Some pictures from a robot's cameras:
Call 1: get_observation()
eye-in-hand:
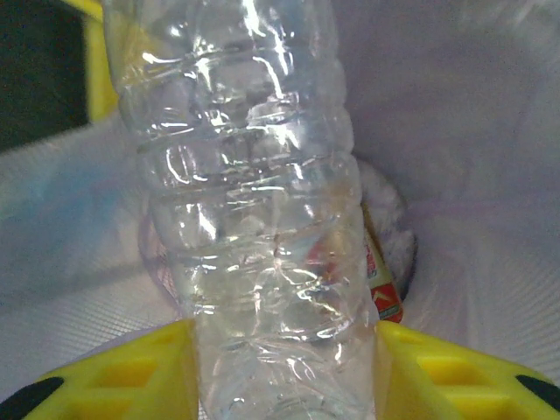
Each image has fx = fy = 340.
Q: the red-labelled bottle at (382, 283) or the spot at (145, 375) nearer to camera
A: The spot at (145, 375)
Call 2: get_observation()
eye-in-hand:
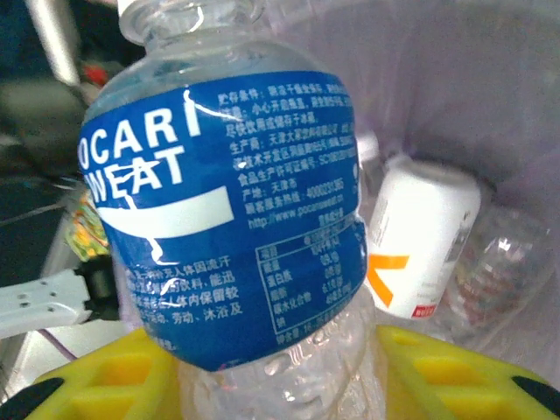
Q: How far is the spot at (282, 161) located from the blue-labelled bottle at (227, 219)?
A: Roughly 0.014 m
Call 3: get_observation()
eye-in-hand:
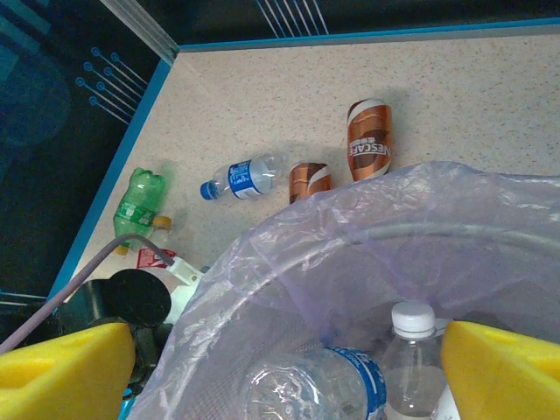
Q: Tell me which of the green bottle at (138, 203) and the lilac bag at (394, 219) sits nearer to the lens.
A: The lilac bag
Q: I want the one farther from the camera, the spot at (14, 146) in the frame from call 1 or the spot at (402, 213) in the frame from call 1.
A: The spot at (402, 213) in the frame from call 1
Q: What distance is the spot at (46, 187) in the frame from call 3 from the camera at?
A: Roughly 0.689 m
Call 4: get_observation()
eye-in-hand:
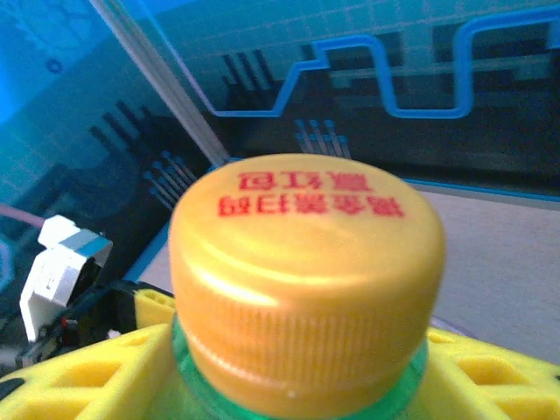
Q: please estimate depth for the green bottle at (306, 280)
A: Roughly 0.048 m
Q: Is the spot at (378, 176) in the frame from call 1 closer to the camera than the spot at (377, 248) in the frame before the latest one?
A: No
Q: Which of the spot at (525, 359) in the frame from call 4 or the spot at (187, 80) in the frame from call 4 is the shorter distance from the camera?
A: The spot at (525, 359) in the frame from call 4
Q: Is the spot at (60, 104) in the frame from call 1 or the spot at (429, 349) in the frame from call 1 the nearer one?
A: The spot at (429, 349) in the frame from call 1
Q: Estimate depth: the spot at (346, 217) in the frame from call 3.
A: Roughly 0.154 m
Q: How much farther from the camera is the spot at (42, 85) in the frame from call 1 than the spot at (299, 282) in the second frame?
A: 0.037 m
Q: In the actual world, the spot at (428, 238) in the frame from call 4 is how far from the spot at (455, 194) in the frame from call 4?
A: Roughly 0.631 m
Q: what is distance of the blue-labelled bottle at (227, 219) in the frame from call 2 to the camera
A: Roughly 0.059 m
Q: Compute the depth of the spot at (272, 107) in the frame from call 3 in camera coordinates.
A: Roughly 0.602 m
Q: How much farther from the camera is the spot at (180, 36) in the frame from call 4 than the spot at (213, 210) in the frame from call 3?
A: 0.128 m
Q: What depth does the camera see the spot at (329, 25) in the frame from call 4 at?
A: Roughly 0.524 m
